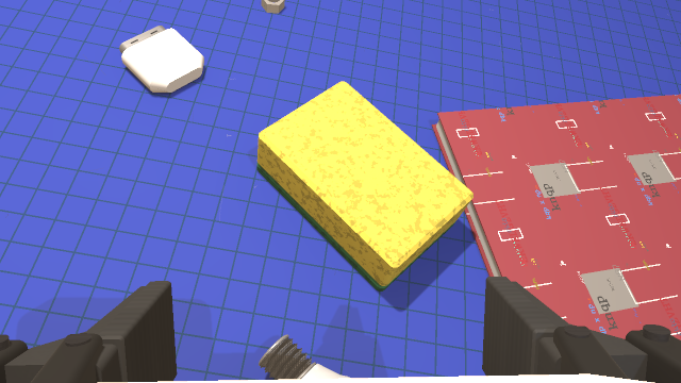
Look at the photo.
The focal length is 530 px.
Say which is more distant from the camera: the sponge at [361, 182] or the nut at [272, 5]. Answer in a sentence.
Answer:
The nut is further.
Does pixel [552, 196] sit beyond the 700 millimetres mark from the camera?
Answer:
Nope
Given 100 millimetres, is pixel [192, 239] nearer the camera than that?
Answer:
Nope
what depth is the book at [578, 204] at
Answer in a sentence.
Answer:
It's roughly 282 millimetres from the lens.
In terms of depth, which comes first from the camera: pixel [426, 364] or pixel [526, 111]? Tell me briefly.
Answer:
Should be pixel [426, 364].
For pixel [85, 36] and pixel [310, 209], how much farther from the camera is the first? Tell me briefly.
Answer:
By about 51 millimetres.
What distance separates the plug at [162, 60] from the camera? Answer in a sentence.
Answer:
It's roughly 288 millimetres from the lens.
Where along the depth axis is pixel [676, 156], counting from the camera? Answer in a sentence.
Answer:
The depth is 313 millimetres.
